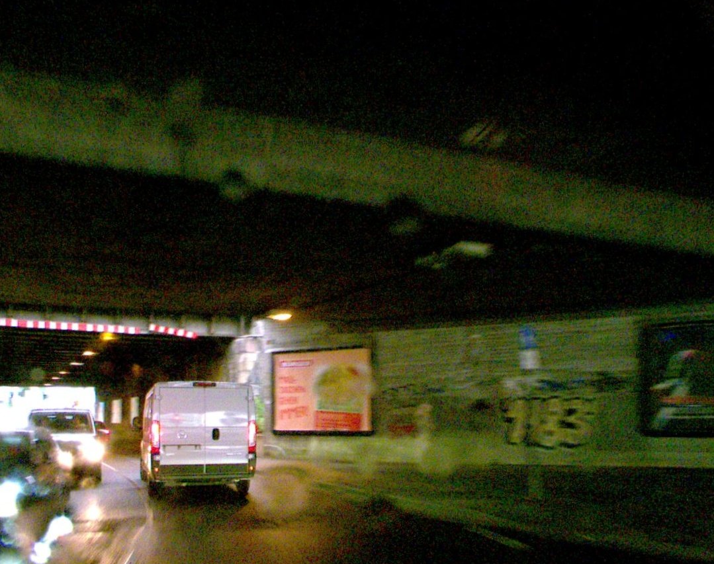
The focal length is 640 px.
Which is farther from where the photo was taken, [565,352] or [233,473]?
[565,352]

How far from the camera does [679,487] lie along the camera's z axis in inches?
452

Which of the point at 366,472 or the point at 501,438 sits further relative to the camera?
the point at 501,438

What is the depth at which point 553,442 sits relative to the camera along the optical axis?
1704 cm

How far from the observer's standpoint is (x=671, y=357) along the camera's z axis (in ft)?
53.1

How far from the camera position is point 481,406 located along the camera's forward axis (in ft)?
59.4

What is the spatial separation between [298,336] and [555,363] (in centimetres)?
820

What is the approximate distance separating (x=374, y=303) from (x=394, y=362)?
11.0 ft

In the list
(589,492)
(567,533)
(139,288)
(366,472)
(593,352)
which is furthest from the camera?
(593,352)

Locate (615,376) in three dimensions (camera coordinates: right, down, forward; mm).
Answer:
(6603, 2450, 16745)

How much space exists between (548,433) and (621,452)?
6.07 feet

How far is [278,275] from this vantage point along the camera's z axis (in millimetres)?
13442

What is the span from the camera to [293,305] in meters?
17.1

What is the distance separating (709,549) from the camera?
6.93 metres

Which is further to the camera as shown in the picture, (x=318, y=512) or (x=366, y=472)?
(x=366, y=472)

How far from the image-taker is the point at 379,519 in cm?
920

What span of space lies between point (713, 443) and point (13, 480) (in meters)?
15.1

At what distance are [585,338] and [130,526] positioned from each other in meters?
12.5

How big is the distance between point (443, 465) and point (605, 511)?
356 inches

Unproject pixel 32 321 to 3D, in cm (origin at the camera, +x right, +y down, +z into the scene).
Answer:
(-1113, 129, 2153)

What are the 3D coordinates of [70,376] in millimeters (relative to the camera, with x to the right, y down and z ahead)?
(-20128, 6445, 43527)

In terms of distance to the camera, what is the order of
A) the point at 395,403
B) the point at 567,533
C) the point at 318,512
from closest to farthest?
the point at 567,533 < the point at 318,512 < the point at 395,403

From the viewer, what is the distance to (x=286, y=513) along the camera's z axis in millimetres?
9719
